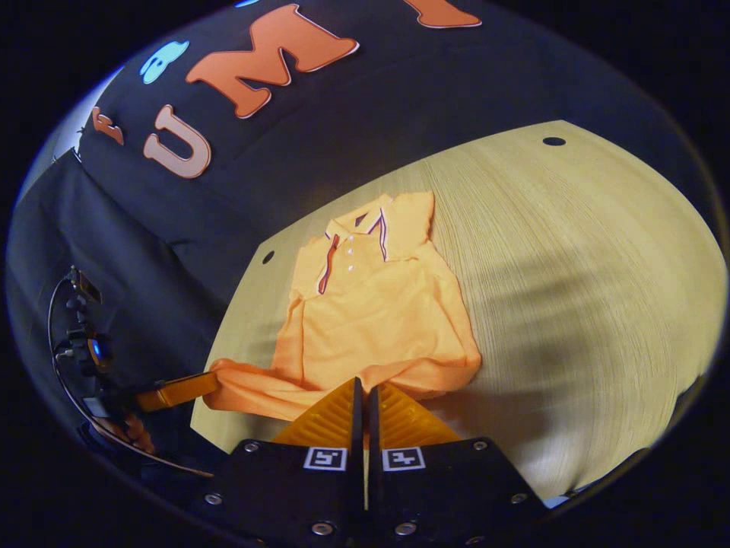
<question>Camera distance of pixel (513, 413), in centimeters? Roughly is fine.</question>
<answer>About 14 cm.</answer>
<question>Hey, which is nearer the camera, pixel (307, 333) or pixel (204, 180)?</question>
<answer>Pixel (307, 333).</answer>
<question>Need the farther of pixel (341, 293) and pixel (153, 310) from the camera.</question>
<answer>Pixel (153, 310).</answer>
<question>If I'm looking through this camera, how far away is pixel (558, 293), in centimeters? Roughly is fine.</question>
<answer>About 18 cm.</answer>
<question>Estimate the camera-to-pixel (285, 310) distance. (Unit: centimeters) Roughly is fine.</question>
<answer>About 42 cm.</answer>
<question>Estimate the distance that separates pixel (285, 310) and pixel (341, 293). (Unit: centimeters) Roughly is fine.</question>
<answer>About 14 cm.</answer>
